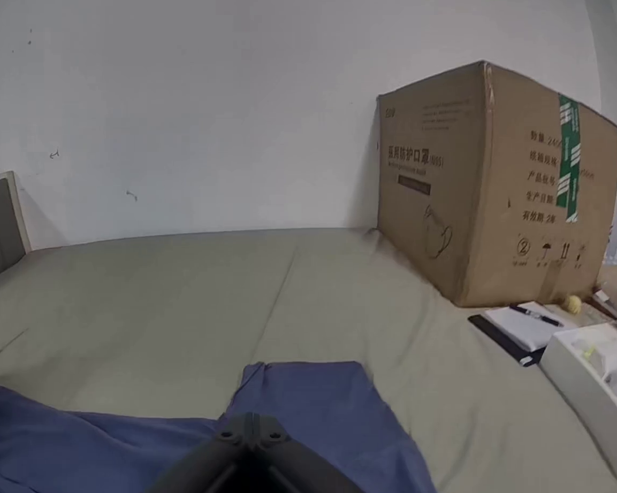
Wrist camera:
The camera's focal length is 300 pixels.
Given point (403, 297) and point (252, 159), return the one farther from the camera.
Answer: Point (252, 159)
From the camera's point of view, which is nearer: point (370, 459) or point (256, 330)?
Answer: Point (370, 459)
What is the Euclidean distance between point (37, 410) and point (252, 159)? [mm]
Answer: About 968 mm
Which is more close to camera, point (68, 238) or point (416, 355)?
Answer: Point (416, 355)
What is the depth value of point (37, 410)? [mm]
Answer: About 245 mm
